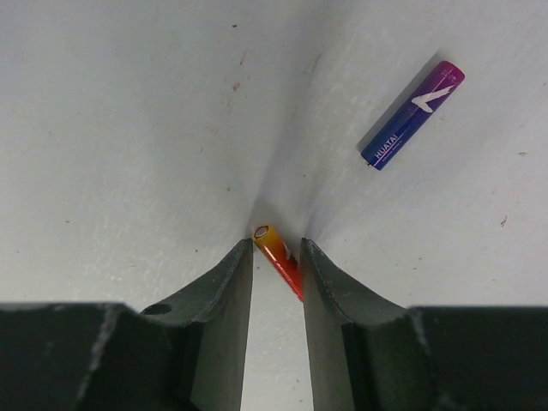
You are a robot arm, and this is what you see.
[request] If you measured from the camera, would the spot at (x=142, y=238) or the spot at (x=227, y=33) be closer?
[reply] the spot at (x=227, y=33)
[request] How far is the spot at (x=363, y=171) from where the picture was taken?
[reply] about 0.136 meters
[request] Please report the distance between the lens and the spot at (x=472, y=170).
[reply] about 0.137 meters
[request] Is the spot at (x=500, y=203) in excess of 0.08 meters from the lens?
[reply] yep
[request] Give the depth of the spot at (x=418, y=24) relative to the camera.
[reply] about 0.111 meters
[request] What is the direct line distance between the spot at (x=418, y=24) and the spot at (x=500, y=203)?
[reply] about 0.087 meters
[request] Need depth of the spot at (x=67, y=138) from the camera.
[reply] about 0.126 meters
